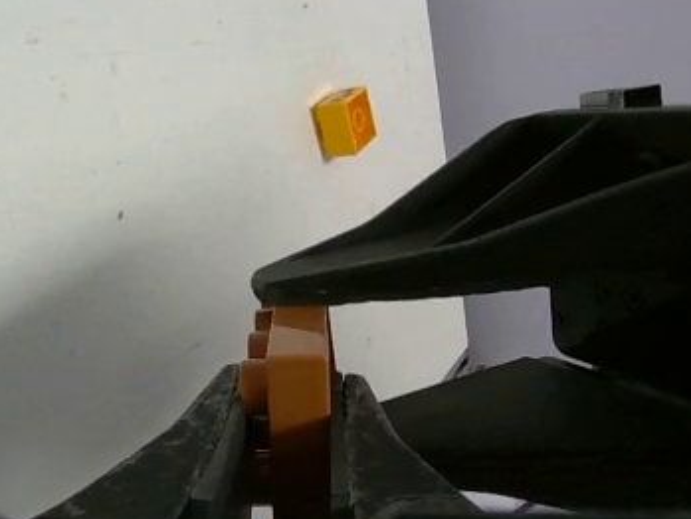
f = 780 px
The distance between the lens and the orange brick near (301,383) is 4.8 in.
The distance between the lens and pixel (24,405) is 10.8 in.
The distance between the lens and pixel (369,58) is 20.6 in.
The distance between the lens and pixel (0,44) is 10.6 in.
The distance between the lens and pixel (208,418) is 4.5 in.
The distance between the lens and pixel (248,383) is 5.0 in.
